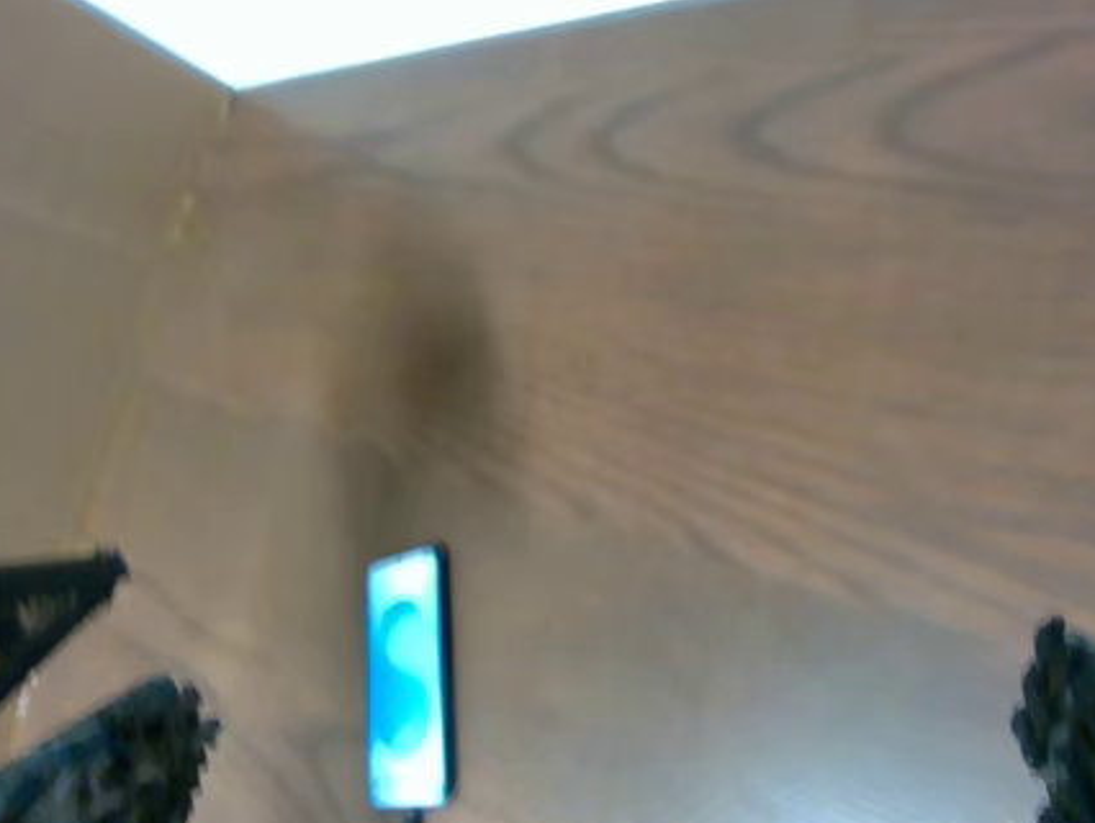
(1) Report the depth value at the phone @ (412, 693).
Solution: 54.0 cm
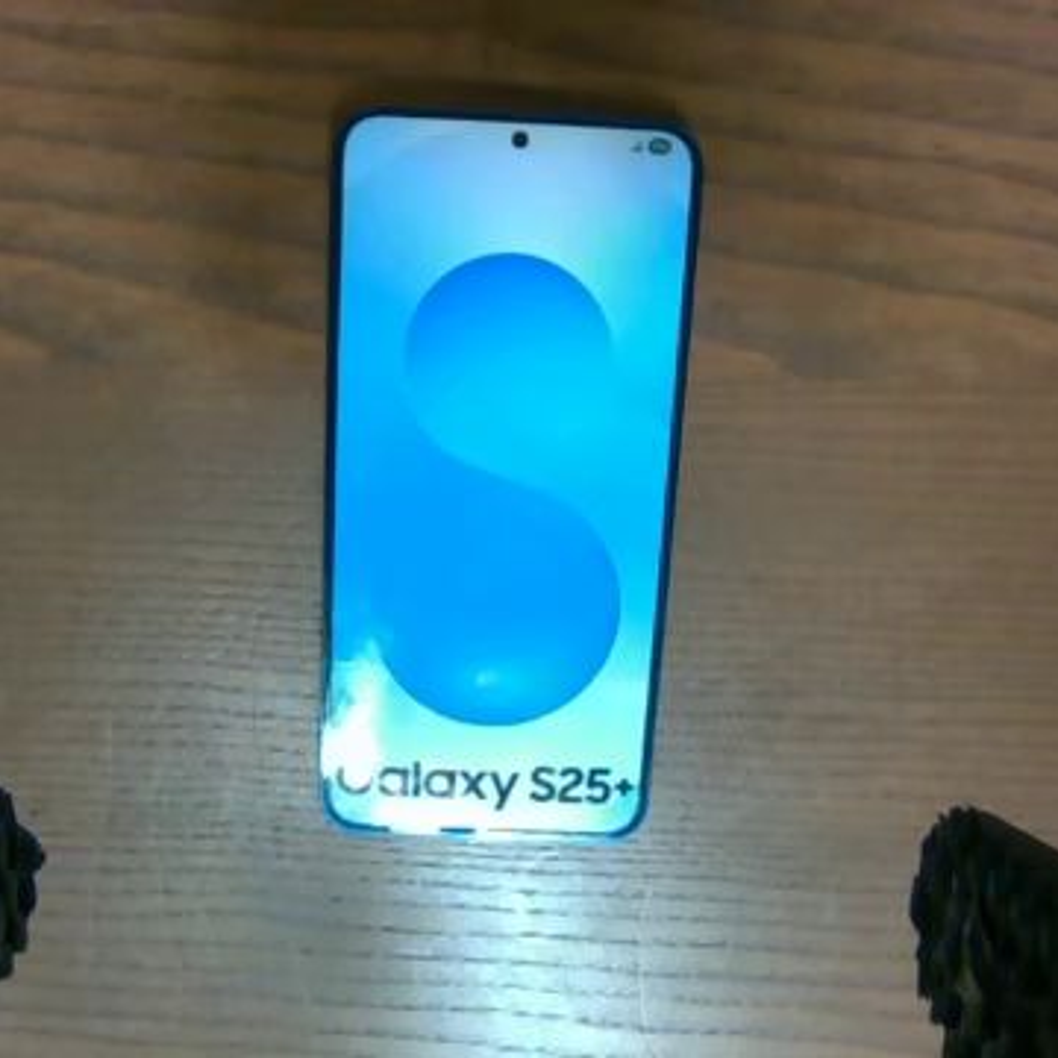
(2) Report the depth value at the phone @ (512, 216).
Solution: 19.3 cm
